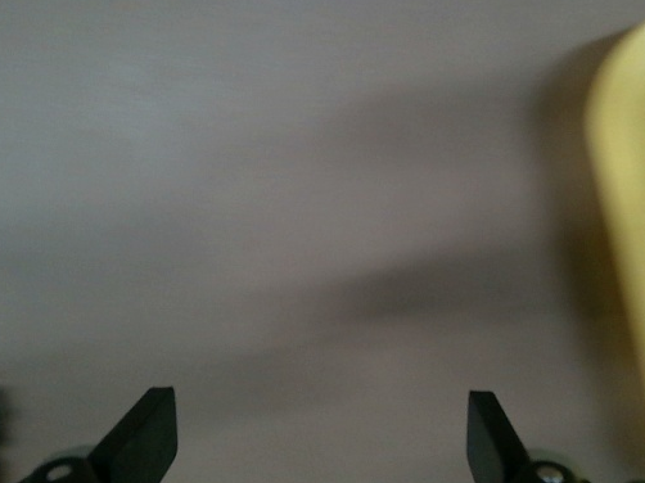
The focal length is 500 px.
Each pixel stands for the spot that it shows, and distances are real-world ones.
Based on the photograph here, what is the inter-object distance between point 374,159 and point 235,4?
3.51 inches

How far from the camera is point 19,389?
0.280 metres

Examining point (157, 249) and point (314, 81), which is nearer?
point (314, 81)

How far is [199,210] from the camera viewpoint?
239 mm

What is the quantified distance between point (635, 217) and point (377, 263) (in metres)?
0.112

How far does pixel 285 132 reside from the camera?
0.733ft

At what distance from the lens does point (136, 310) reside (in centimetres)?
25.8

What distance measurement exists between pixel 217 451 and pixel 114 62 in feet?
0.666

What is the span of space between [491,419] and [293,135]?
0.478 feet

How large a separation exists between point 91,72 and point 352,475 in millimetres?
238

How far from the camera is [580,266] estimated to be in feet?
0.730

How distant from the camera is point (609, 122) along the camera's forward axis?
179mm

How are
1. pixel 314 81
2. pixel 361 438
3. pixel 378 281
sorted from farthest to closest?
pixel 361 438, pixel 378 281, pixel 314 81

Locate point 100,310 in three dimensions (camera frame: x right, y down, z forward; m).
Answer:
(-0.111, 0.034, 0.260)

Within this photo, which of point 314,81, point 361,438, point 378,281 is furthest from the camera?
point 361,438

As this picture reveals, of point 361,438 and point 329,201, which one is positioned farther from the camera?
point 361,438

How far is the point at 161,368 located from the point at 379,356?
4.45 inches

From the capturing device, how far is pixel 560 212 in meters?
0.217

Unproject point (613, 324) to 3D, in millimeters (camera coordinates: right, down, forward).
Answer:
(139, 40, 228)

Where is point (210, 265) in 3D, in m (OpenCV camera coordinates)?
(-0.054, 0.011, 0.246)

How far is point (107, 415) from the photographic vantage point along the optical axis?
0.911 feet

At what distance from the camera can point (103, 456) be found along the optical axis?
0.120m

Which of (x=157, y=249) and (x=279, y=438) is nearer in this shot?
(x=157, y=249)
